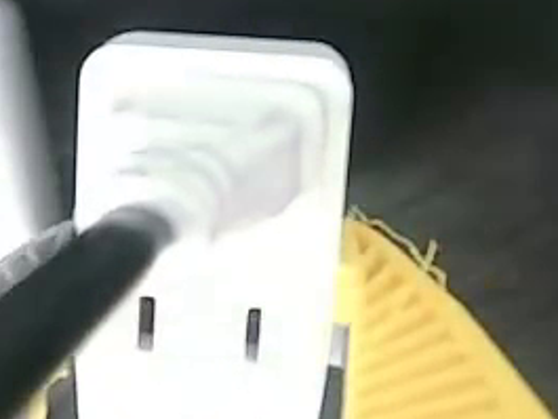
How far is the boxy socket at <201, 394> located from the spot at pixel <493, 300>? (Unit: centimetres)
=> About 4.7 cm.
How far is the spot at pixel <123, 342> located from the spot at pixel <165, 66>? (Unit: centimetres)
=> About 4.4 cm.
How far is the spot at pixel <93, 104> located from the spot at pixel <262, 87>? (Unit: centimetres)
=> About 2.5 cm.
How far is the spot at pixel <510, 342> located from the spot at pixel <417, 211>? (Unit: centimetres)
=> About 2.6 cm.
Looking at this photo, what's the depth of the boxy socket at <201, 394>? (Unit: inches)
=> Looks like 6.0 in.
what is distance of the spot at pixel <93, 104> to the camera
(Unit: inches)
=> Looks like 5.5 in.
